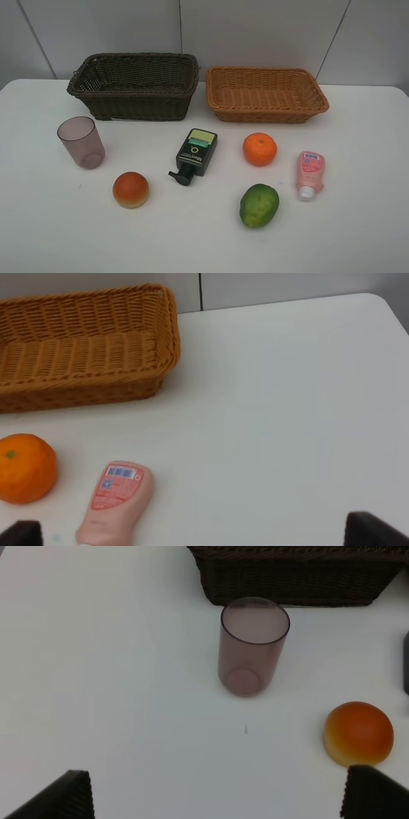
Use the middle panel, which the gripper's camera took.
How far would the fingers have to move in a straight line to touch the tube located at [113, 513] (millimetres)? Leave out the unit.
273

